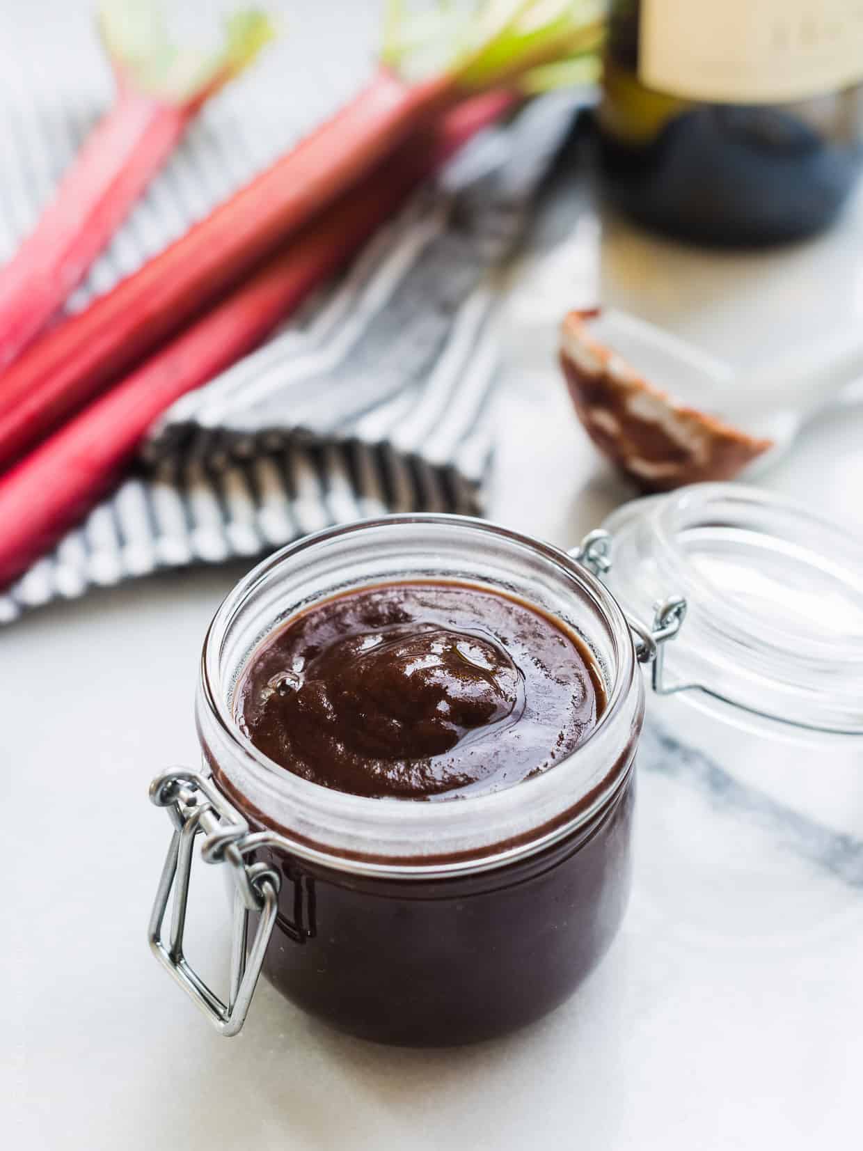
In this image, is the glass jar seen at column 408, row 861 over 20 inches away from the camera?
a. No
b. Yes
a.

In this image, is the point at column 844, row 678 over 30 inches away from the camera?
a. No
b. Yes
a.

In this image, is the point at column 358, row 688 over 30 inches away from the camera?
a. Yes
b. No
b.

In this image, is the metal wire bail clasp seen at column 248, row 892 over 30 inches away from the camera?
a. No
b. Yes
a.

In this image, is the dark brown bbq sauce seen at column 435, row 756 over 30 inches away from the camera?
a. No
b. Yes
a.

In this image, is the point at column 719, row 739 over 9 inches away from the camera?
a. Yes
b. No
a.

